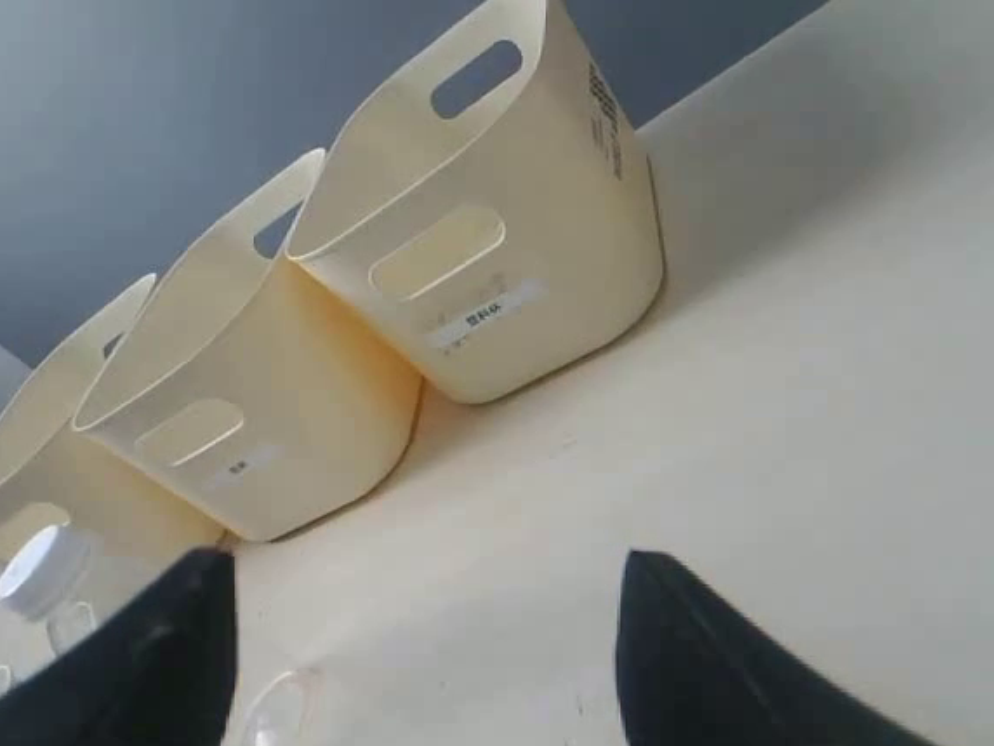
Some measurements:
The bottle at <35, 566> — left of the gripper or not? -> yes
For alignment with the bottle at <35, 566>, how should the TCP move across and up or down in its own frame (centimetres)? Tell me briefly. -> Shift 16.1 centimeters to the left and 12.3 centimeters down.
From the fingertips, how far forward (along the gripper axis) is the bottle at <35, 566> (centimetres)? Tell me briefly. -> Approximately 20.6 centimeters.
